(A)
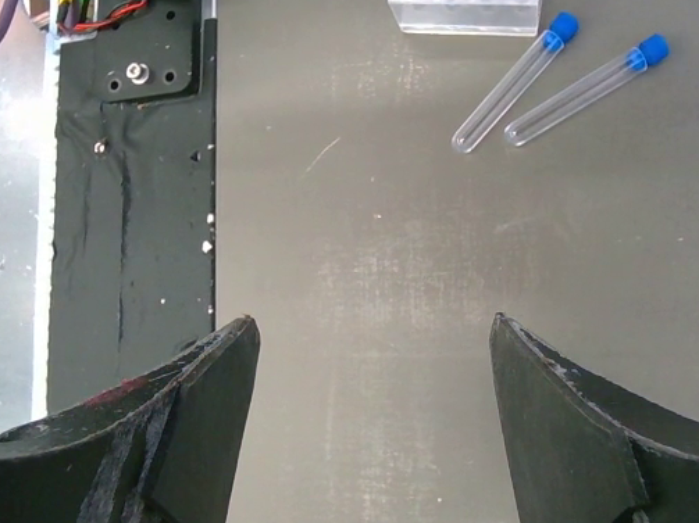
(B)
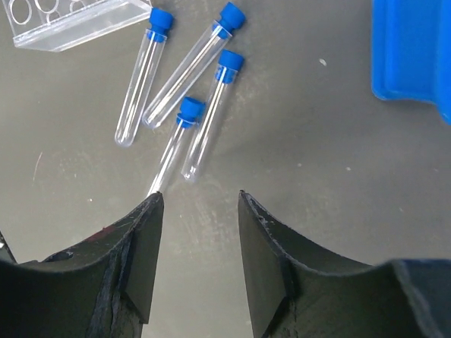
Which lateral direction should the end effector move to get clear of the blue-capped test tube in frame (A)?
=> left
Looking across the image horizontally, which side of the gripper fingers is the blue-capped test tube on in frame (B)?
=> left
